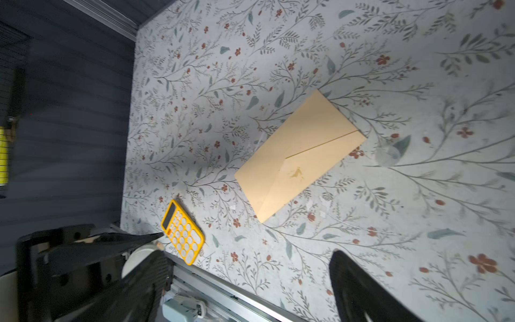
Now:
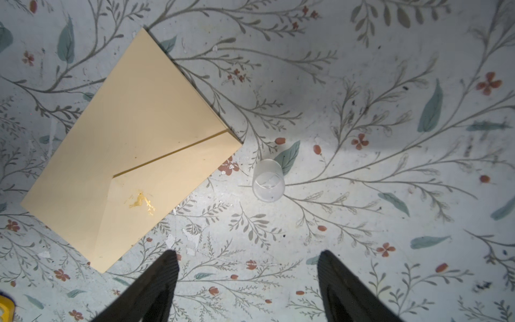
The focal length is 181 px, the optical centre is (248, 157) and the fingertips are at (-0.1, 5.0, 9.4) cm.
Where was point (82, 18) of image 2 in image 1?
[289, 90]
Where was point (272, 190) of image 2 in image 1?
[389, 169]
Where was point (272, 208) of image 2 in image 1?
[390, 182]
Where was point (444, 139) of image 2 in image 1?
out of view
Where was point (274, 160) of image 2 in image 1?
[390, 148]
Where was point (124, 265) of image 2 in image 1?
[275, 220]
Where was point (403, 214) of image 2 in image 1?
out of view
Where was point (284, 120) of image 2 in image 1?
[397, 123]
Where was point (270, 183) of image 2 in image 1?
[388, 164]
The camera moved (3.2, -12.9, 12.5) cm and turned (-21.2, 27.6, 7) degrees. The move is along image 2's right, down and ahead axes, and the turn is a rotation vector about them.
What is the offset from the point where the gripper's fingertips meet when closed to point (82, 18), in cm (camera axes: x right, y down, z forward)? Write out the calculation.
Same point in image 1: (289, 90)
Lens distortion: small
With the camera's turn undone = (289, 90) rotated by (21.2, -27.6, -7) degrees = (182, -7)
Disparity in x = 182 - 82 = 100 px
Pixels from centre = 182 - 248 = -66 px
Depth = (focal length * move right - pixels from centre * move ahead) / disparity = (181 * 3.2 - (-66) * 12.5) / 100 = (579.2 - (-825)) / 100 = 1404.2 / 100 = 14.0 cm
Right of the camera ~ -12.9 cm
Down from the camera ~ -10.1 cm
From the fingertips = (right, down, depth) - fingertips = (-12.9, -10.1, 14.0) - (-0.1, 5.0, 9.4) = (-12.8, -15.1, 4.6) cm
Between the fingers? no
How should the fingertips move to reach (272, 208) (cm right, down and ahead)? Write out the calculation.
Same point in image 1: (390, 182)
Lens distortion: small
With the camera's turn undone = (390, 182) rotated by (21.2, -27.6, -7) degrees = (281, 105)
Disparity in y = 105 - 208 = -103 px
Pixels from centre = 105 - 157 = -52 px
Depth = (focal length * move down - pixels from centre * move ahead) / disparity = (181 * (-12.9) - (-52) * 12.5) / (-103) = (-2334.9 - (-650)) / (-103) = -1684.9 / (-103) = 16.4 cm
Right of the camera ~ 2.2 cm
Down from the camera ~ 4.3 cm
From the fingertips = (right, down, depth) - fingertips = (2.2, 4.3, 16.4) - (-0.1, 5.0, 9.4) = (2.3, -0.7, 7.0) cm
Between the fingers? no
